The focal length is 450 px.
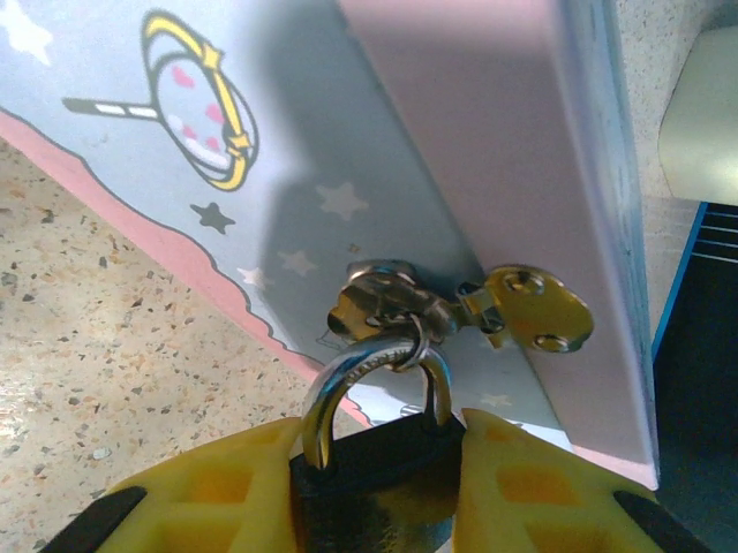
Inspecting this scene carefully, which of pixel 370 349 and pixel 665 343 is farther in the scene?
pixel 665 343

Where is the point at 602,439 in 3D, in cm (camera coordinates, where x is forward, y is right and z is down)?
(8.9, 4.7, 3.3)

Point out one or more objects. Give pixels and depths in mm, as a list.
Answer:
- tin (461, 138): 47 mm

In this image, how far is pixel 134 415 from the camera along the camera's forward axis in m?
0.138

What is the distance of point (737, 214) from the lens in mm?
551

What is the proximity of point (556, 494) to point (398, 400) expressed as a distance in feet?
0.142

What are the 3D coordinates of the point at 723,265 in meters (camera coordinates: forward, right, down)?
(0.549, 0.439, -0.013)

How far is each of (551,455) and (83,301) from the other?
0.394ft

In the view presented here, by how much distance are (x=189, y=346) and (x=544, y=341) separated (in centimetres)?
11.5

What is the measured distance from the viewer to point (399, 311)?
0.070 m

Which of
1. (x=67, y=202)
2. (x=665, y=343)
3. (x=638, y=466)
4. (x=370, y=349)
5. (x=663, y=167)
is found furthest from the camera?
(x=665, y=343)

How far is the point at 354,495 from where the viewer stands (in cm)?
7.0

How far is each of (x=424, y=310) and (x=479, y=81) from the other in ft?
0.116

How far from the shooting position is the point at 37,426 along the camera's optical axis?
12.1 centimetres

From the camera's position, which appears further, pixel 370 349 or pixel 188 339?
pixel 188 339

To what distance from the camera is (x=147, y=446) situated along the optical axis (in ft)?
0.469

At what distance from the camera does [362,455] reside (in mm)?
74

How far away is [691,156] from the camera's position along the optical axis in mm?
370
